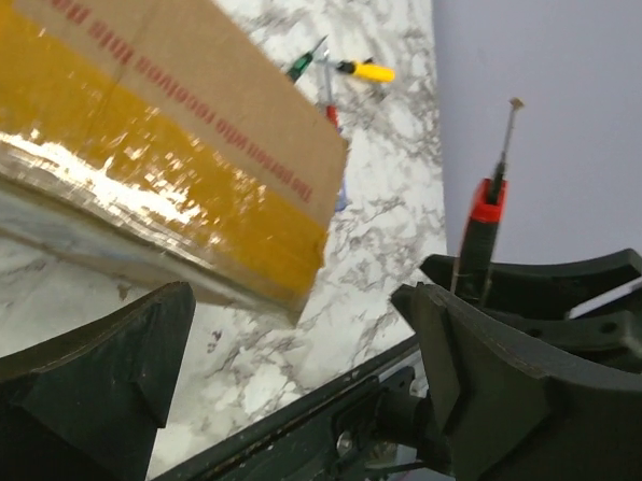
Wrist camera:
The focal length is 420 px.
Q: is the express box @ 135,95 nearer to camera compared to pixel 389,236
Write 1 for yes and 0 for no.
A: 1
